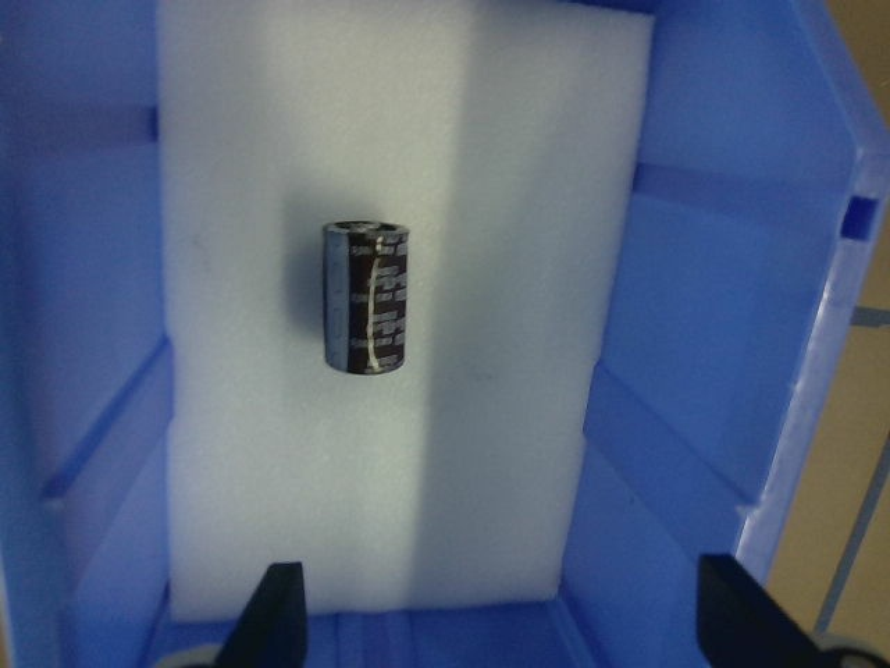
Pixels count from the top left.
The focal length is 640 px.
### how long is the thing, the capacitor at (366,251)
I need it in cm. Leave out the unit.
5.5

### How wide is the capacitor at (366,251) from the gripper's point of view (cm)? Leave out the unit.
2.9

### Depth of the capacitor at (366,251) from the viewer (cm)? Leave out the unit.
22.4

